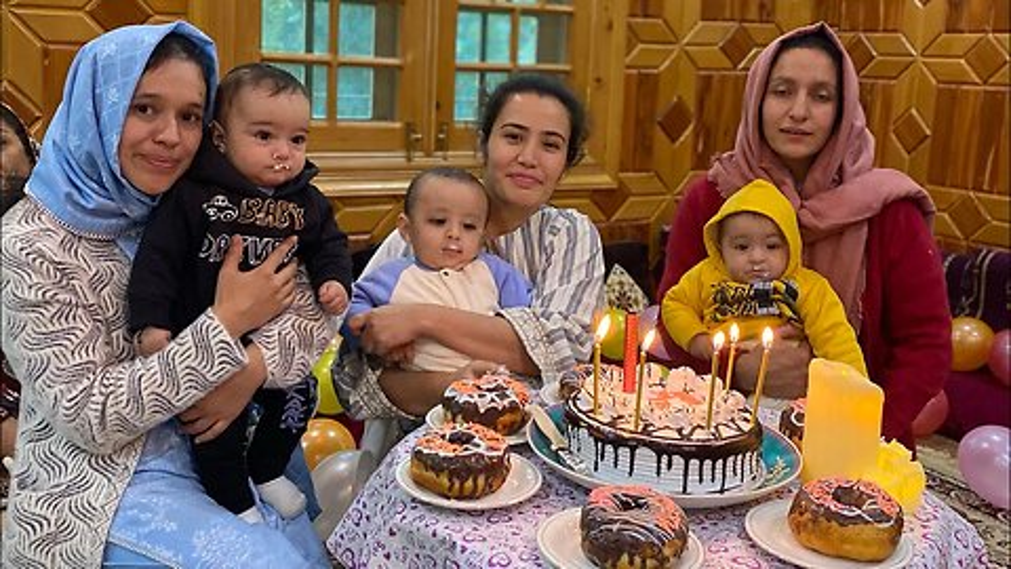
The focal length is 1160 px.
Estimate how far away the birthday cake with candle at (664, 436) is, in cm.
165.1
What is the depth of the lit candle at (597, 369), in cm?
172.4
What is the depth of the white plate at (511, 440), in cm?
191.1
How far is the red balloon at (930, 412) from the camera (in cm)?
457.8
